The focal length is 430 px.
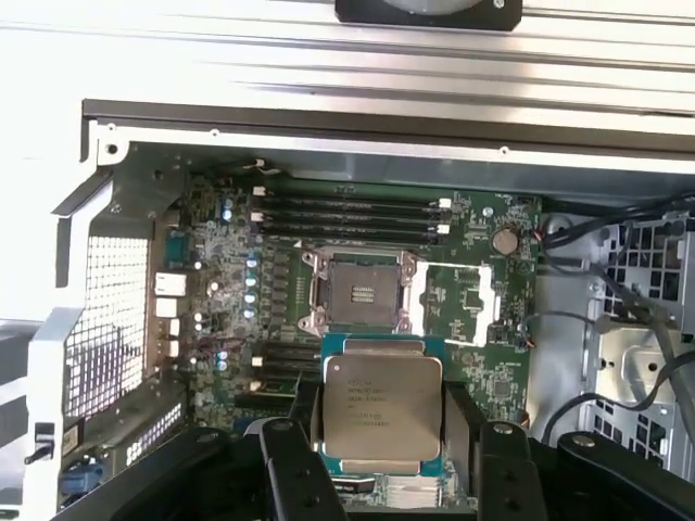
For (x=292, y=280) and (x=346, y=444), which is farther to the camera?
(x=292, y=280)

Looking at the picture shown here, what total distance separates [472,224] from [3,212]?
410 mm

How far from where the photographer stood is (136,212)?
0.269m

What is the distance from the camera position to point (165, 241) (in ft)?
1.106

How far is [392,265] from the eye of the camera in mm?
351

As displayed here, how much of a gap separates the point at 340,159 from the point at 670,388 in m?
0.256

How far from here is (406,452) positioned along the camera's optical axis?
0.156 m

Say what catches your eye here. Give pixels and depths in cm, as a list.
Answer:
- cpu [382,408]: 15.6 cm
- green motherboard [479,375]: 35.9 cm

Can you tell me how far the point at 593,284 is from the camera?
0.368 metres

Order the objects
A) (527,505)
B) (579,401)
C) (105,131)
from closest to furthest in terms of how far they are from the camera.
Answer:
1. (527,505)
2. (105,131)
3. (579,401)

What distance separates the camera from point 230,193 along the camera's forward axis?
0.352 m

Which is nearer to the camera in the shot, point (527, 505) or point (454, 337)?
point (527, 505)

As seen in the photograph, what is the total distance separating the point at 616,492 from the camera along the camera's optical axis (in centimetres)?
9.5

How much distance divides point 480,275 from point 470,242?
39 millimetres

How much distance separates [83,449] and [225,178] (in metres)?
0.212

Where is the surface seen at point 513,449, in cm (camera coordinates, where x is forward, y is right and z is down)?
(10.0, 3.9, 4.3)

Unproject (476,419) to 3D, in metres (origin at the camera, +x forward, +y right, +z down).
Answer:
(0.125, 0.037, 0.045)

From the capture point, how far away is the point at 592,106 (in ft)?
1.207
